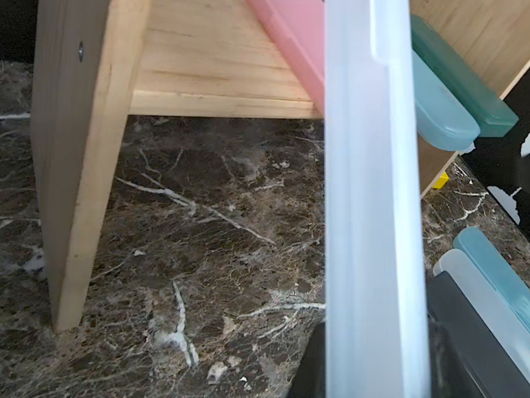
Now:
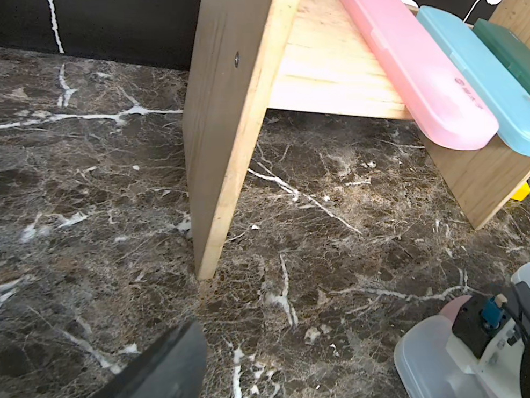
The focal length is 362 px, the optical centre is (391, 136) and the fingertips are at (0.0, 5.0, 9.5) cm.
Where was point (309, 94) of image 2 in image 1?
[189, 93]
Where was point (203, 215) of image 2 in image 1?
[56, 249]
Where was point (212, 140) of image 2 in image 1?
[61, 154]
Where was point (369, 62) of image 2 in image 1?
[269, 53]
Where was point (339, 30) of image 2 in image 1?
[231, 15]
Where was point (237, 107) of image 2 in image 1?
[83, 112]
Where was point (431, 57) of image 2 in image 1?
[341, 47]
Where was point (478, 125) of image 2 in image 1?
[395, 120]
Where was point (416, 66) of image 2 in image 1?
[324, 57]
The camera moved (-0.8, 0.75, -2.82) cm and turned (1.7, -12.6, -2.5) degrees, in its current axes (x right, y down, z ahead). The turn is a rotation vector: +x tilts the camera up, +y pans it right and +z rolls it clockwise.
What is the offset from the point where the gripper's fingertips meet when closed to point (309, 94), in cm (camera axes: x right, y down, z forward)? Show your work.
Same point in image 1: (189, 93)
Lens distortion: small
Without the rotation = (189, 93) rotated by (-1.7, 12.6, 2.5) degrees = (285, 101)
Shift in x = 285 - 309 = -24 px
Pixels from centre = 285 - 391 = -106 px
Depth = (focal length * move right - pixels from centre * move ahead) / shift = (362 * (-0.8) - (-106) * (-2.82)) / (-24) = (-289.6 - 298.92) / (-24) = -588.52 / (-24) = 24.5 cm
Right of the camera ~ -5.5 cm
Down from the camera ~ -2.6 cm
From the fingertips = (right, down, depth) - fingertips = (-5.5, -2.6, 24.5) - (0.0, 5.0, 9.5) = (-5.5, -7.6, 15.0) cm
Would the fingertips close on that exact spot? no
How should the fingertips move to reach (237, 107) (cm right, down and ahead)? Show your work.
Same point in image 1: (83, 112)
Lens distortion: small
Without the rotation = (83, 112) rotated by (-1.7, 12.6, 2.5) degrees = (201, 115)
Shift in x = 201 - 237 = -36 px
Pixels from centre = 201 - 391 = -190 px
Depth = (focal length * move right - pixels from centre * move ahead) / shift = (362 * (-0.8) - (-190) * (-2.82)) / (-36) = (-289.6 - 535.8) / (-36) = -825.4 / (-36) = 22.9 cm
Right of the camera = (x - centre x) * depth / focal length = (237 - 391) * 22.9 / 362 = -9.7 cm
Down from the camera = (y - centre y) * depth / focal length = (107 - 136) * 22.9 / 362 = -1.8 cm
From the fingertips = (right, down, depth) - fingertips = (-9.7, -1.8, 22.9) - (0.0, 5.0, 9.5) = (-9.7, -6.8, 13.4) cm
Would the fingertips close on that exact spot? no
